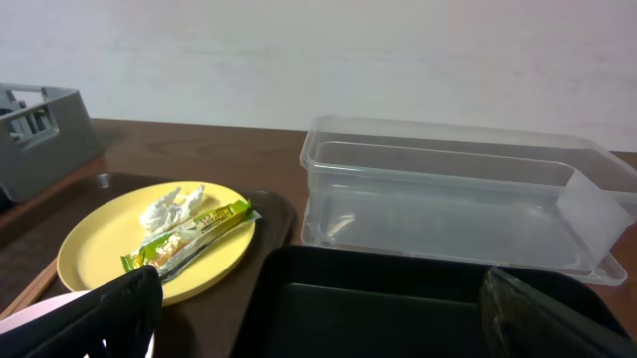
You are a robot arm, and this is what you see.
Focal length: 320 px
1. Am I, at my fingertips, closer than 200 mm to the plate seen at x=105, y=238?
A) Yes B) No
B
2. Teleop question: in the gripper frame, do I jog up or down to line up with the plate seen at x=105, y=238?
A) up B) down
B
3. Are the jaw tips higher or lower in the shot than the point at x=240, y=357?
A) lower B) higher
B
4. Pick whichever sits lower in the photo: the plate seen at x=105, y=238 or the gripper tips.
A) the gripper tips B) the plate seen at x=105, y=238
A
